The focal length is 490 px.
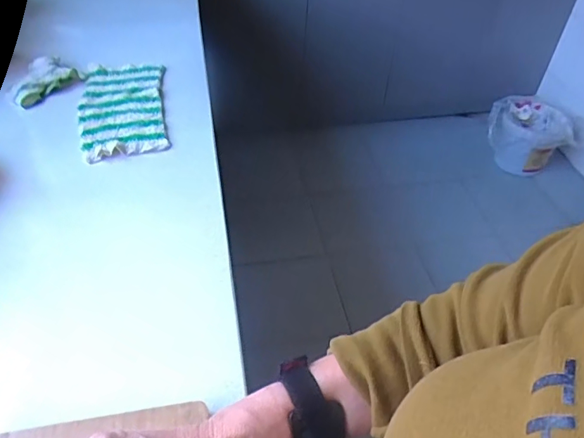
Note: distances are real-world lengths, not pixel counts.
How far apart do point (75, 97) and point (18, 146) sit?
0.143 meters

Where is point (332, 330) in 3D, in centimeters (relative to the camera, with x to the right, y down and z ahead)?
(13.1, 36.4, 159.1)

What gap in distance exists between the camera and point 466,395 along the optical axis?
213 millimetres

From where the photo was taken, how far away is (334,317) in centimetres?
159.9

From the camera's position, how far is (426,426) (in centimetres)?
21.2

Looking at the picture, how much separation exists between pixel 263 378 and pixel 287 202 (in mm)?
693

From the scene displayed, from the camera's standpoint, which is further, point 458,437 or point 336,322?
point 336,322

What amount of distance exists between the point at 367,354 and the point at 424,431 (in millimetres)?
114

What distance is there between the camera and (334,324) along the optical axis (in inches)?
62.65

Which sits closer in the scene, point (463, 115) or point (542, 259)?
point (542, 259)

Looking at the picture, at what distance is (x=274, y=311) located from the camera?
5.250 feet

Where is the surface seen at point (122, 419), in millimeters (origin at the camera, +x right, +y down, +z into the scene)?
(-150, 177, 433)

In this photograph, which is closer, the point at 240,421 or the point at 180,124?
the point at 240,421

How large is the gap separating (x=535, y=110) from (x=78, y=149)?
1803 millimetres

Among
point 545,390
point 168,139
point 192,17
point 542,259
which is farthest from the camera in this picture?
point 192,17

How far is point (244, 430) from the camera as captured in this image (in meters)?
0.314

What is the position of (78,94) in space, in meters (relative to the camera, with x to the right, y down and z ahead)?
(-0.373, -0.217, 0.850)

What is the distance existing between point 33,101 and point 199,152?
33.3cm

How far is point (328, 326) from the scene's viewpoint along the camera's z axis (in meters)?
1.592

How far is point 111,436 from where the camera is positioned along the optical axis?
306 mm

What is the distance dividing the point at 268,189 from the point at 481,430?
5.640ft

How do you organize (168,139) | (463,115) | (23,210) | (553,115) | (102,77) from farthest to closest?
1. (463,115)
2. (553,115)
3. (102,77)
4. (168,139)
5. (23,210)

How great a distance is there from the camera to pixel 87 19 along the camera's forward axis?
57.44 inches
